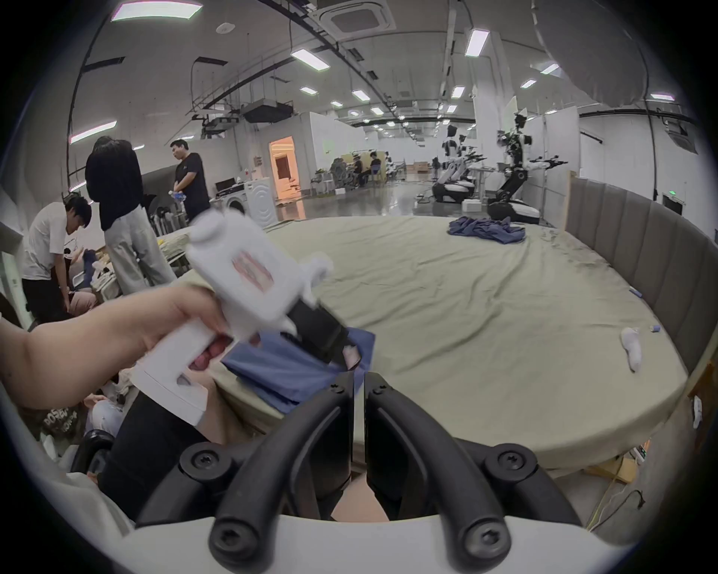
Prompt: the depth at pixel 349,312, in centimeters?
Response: around 45.1 centimeters

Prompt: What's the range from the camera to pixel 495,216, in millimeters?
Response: around 2189 millimeters

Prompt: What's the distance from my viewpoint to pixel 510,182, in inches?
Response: around 78.8 inches

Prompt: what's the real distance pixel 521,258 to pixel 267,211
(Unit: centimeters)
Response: around 322.9 centimeters

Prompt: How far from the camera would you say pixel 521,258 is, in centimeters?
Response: around 59.3 centimeters

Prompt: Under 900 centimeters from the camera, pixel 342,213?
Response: yes

